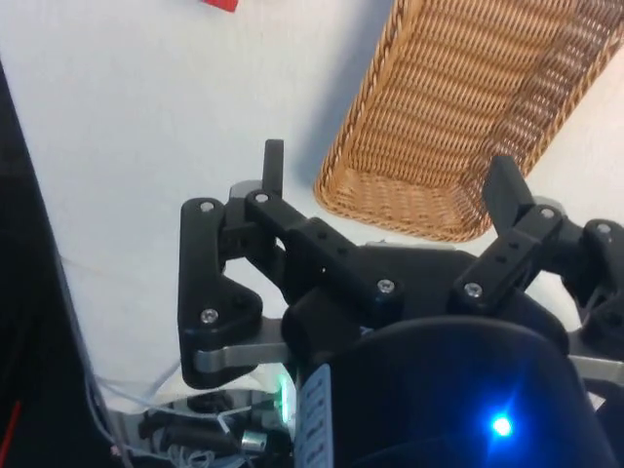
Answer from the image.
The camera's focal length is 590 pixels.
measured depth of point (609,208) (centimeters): 69.2
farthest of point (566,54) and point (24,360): point (24,360)
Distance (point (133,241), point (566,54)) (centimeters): 49.0
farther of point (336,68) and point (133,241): point (133,241)
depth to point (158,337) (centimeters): 81.0
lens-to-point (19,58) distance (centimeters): 53.5
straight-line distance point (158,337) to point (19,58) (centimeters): 40.5
